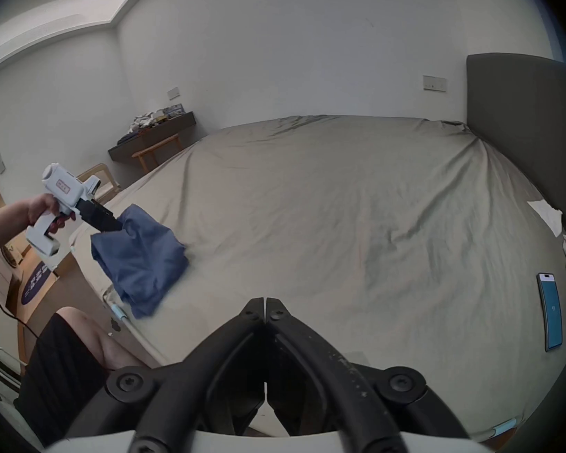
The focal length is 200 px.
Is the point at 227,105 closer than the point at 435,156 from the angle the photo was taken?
No

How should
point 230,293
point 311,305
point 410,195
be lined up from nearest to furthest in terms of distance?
1. point 311,305
2. point 230,293
3. point 410,195

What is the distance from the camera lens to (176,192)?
650 millimetres

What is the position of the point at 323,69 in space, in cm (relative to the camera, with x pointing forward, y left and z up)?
(100.0, -28.9, 101.7)

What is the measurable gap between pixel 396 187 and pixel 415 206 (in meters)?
0.086

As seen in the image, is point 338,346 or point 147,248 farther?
point 147,248

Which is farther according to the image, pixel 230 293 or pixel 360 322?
pixel 230 293

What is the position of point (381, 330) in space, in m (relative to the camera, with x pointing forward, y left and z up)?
(0.216, -0.131, -0.137)

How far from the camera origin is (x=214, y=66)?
1.168m

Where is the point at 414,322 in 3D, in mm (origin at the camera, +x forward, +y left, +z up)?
(209, -178, -131)

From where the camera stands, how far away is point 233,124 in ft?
4.914

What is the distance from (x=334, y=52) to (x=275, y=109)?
0.611m

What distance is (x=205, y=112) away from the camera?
58.83 inches

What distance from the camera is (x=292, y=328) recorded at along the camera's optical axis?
78 millimetres

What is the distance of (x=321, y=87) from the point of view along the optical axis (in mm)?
1089

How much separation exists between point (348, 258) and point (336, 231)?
0.224ft

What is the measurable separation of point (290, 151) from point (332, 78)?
2.563ft

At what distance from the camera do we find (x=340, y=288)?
0.278m

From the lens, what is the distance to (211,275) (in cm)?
33.4

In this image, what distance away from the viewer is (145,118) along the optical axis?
57.51 inches

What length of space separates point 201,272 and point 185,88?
1.852 m

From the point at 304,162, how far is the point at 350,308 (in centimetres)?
50.9

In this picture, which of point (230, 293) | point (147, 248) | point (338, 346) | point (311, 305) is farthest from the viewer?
point (147, 248)
